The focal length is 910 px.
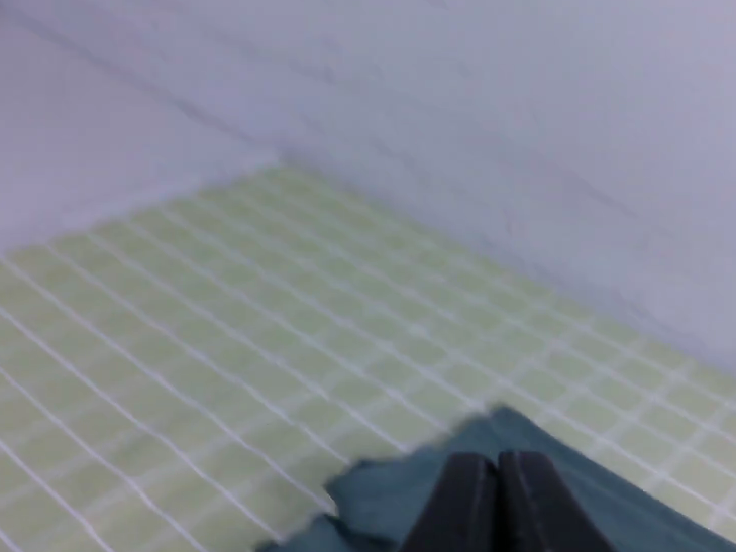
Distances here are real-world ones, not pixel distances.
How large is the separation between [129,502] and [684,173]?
456 millimetres

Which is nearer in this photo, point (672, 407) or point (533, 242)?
point (672, 407)

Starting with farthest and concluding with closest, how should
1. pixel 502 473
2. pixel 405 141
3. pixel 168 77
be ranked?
pixel 168 77 → pixel 405 141 → pixel 502 473

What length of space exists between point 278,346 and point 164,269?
15.6 centimetres

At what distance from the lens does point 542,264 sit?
0.818 metres

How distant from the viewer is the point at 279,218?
0.906 meters

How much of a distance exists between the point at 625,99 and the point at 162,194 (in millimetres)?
473

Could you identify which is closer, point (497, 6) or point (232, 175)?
point (497, 6)

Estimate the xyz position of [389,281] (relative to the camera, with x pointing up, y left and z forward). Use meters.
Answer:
(-0.004, -0.019, 0.814)

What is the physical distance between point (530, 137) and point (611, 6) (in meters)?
0.144

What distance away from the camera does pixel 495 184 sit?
2.693 feet

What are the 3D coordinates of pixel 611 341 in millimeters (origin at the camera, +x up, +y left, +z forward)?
(-54, -200, 738)

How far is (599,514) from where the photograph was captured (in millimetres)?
550

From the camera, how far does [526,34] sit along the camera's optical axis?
0.721m

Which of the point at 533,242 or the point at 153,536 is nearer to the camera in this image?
the point at 153,536

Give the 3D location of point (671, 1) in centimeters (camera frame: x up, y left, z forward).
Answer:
(19.1, -21.0, 61.9)

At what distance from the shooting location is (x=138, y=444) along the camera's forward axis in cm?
63.9

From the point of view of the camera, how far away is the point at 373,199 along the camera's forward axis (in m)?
0.945

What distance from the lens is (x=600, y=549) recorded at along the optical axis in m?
0.088

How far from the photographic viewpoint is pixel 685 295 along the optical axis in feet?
2.380

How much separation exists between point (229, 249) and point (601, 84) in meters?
0.367

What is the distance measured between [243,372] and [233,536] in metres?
0.160

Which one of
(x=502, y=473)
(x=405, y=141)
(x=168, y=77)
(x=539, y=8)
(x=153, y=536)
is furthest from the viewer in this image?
(x=168, y=77)
